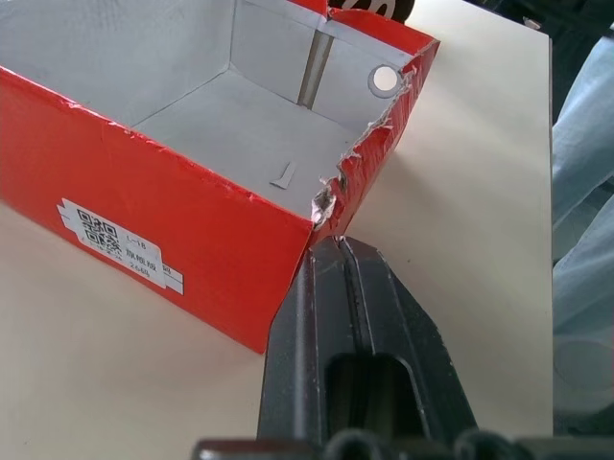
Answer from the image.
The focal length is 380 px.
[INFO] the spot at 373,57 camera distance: 250 mm
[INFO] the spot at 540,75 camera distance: 450 mm
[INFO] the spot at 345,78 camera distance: 265 mm
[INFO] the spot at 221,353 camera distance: 148 mm
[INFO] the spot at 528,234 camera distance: 248 mm
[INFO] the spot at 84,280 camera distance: 157 mm
